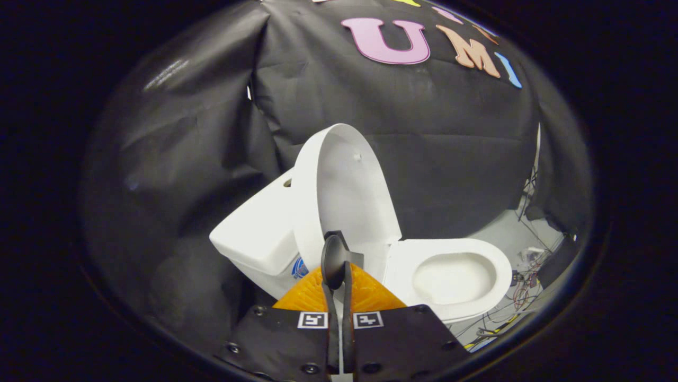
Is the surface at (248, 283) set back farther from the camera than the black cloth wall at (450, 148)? nope
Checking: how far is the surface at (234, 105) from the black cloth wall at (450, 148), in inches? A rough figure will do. 28 in or so.
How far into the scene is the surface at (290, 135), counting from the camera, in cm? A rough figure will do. 53 cm.
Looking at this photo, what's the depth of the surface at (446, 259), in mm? Maybe 395 mm.
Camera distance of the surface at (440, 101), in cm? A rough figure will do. 44 cm, roughly.
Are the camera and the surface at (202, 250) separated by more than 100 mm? yep
